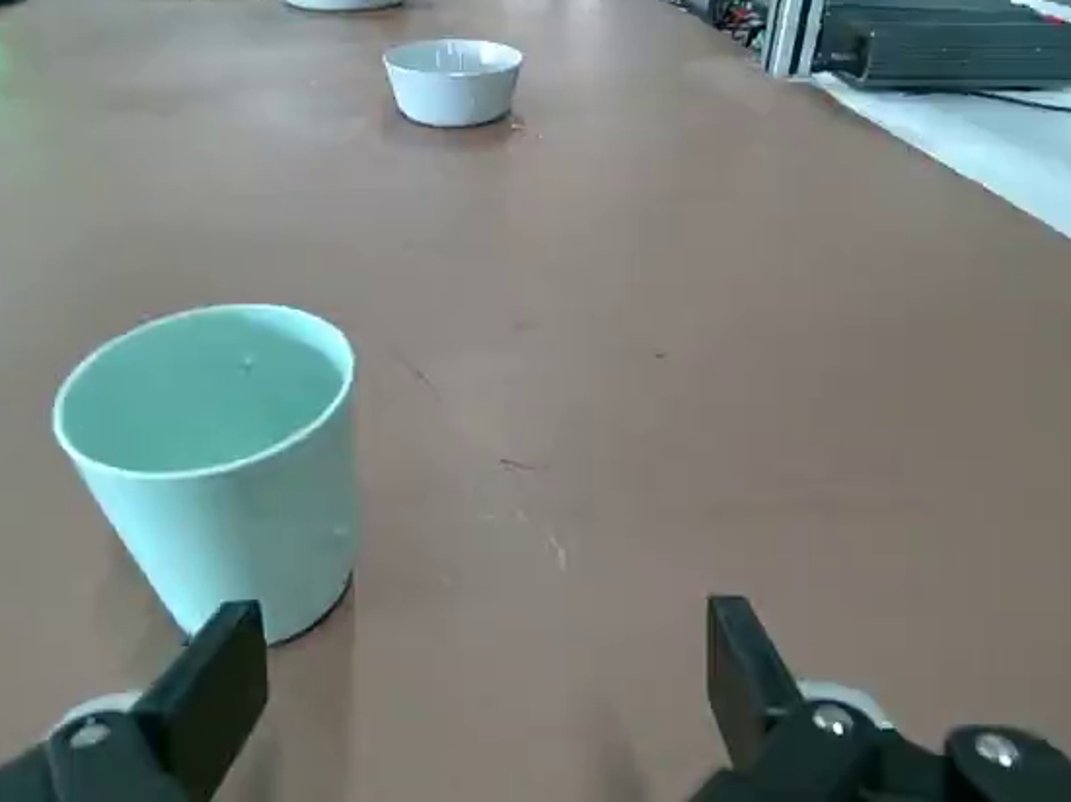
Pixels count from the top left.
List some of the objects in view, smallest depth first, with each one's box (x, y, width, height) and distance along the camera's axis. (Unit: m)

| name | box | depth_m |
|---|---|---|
| mint green cup | [53, 306, 305, 336] | 0.254 |
| white bowl | [384, 39, 140, 88] | 0.600 |

